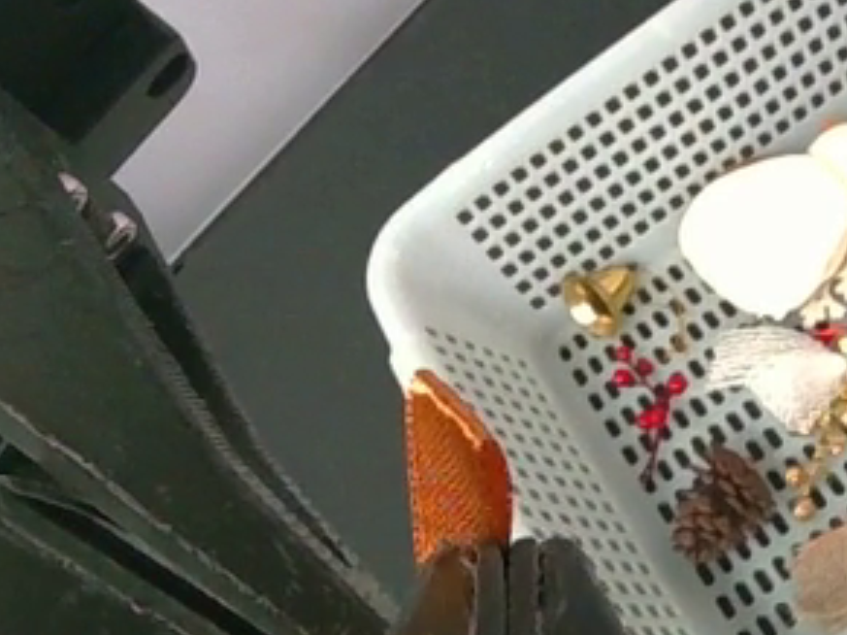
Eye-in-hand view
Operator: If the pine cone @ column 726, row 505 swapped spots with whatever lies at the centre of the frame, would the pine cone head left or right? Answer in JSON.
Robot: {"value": "left"}
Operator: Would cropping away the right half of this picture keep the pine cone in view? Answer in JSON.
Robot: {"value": "no"}
